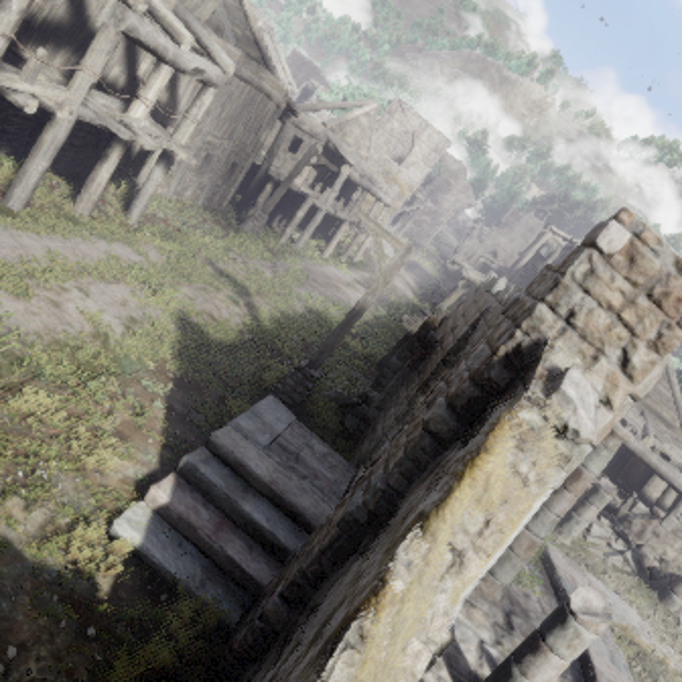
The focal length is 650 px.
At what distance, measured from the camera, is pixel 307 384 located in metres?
14.8

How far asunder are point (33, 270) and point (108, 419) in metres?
3.89

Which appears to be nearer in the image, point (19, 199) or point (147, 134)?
point (19, 199)

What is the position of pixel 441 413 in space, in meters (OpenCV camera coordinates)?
(1.07, 0.72, 6.79)

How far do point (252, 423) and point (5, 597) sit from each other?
17.5 ft

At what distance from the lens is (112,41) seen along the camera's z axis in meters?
13.6

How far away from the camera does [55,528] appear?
836 cm

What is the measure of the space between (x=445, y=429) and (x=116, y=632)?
4398mm

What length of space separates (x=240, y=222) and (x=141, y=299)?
15.9 meters

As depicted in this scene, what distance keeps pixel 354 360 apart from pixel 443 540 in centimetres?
1701

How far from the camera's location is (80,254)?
1436 centimetres

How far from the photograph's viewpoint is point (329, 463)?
13040 millimetres

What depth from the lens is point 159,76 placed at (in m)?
15.7

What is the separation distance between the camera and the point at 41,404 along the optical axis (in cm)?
985

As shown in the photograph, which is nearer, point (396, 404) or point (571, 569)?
point (396, 404)

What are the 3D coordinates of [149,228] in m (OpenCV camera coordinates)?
(-5.63, -3.44, 19.46)

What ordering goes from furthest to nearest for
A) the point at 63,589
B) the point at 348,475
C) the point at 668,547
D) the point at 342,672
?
the point at 668,547, the point at 348,475, the point at 63,589, the point at 342,672

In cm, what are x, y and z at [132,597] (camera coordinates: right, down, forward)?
(-246, 303, 824)

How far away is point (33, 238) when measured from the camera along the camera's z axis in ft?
44.1

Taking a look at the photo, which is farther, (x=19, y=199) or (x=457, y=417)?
(x=19, y=199)

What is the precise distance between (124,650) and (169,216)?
53.4ft

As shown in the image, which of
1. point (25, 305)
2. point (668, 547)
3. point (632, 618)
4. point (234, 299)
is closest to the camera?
point (25, 305)

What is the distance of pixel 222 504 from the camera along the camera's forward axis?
33.1ft
